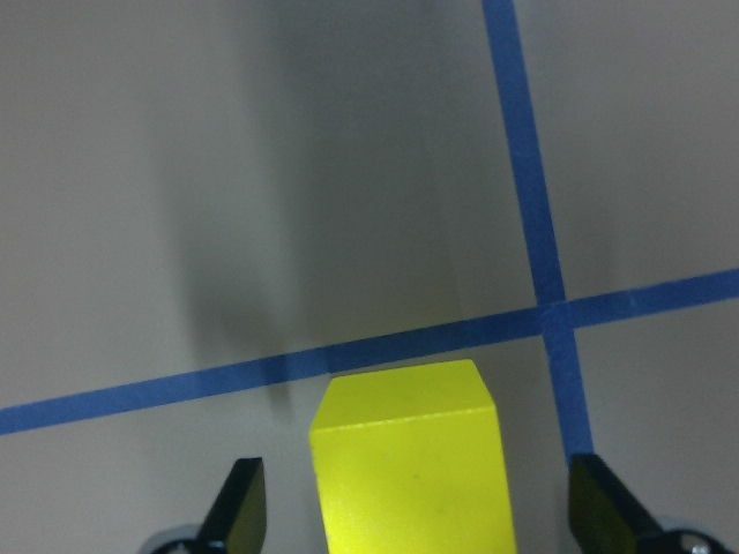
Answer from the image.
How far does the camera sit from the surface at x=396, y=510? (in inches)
Roughly 5.5 in
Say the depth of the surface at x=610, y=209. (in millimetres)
Roughly 177 mm
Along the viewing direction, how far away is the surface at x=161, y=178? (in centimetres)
Roughly 18.5 cm
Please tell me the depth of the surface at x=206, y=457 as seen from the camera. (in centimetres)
Roughly 19.4 cm
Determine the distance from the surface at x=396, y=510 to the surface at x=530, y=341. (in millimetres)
Roughly 75 mm
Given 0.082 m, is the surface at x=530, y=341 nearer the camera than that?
No
